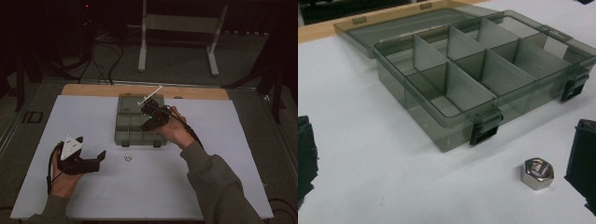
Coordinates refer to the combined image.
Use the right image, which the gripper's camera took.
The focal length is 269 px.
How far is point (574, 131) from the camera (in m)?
0.244
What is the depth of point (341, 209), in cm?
18.8
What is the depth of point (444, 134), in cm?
21.4
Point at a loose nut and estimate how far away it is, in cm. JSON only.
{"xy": [538, 174], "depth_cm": 19.7}
